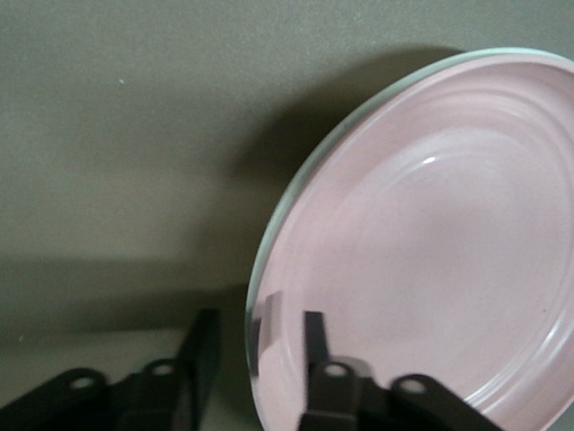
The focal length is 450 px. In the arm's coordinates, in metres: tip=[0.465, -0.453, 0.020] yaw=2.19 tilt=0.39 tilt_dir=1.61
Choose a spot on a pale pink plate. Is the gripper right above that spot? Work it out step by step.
Pale pink plate: pixel (467, 248)
Going straight down, the gripper lands at: (260, 352)
Error right in the image ≈ 0.090 m
Error up in the image ≈ 0.027 m
Image right, in the arm's axes = (cos(yaw), sin(yaw)) = (cos(2.19), sin(2.19)) = (-0.580, 0.814)
Image up, in the arm's axes = (-sin(yaw), cos(yaw)) = (-0.814, -0.580)
Move = error right · image right + error up · image up = 0.090 · (-0.580, 0.814) + 0.027 · (-0.814, -0.580) = (-0.074, 0.058) m
Target = tip + move = (0.465, -0.453) + (-0.074, 0.058) = (0.391, -0.395) m
Distance to move = √((-0.074)² + 0.058²) = 0.094 m
Lined up (within 0.02 m)? 0.094 ≥ 0.02, so no
